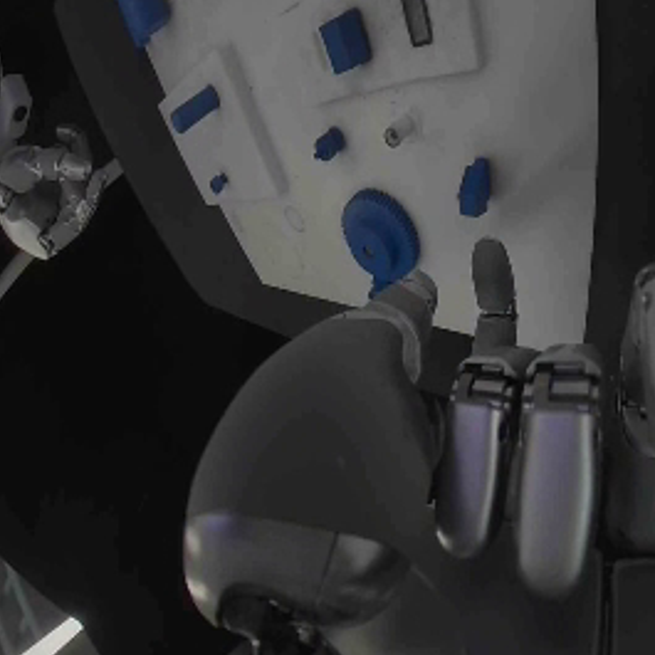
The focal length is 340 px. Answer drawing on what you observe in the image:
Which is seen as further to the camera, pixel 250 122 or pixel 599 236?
pixel 250 122

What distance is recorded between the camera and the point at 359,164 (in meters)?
0.216

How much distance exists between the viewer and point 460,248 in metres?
0.203

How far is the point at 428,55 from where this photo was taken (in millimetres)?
131

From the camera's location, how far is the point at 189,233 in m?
0.566

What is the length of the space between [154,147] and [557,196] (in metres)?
0.505

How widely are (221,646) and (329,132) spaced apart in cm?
126.2

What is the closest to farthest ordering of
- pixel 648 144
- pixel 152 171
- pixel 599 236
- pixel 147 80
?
pixel 648 144 → pixel 599 236 → pixel 147 80 → pixel 152 171

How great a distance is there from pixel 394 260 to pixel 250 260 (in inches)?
10.15

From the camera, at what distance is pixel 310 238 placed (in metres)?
0.315

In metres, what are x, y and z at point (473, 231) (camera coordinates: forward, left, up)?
(0.188, -0.086, 0.048)

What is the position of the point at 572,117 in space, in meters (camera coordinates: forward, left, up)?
(0.109, -0.102, 0.075)

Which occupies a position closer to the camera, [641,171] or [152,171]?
[641,171]

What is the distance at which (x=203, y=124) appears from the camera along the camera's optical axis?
284 millimetres

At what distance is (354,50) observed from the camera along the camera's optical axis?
0.143 meters

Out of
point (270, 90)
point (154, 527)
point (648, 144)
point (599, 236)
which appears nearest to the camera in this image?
point (648, 144)

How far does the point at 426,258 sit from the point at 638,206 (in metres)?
0.142

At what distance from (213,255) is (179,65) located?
0.290 meters

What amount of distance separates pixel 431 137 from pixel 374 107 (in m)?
0.037

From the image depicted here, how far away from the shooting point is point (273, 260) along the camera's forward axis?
1.308 feet

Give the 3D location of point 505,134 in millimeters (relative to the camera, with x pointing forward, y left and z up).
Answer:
(137, -82, 76)

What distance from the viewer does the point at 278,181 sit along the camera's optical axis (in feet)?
0.904

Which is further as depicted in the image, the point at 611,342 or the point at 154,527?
the point at 154,527
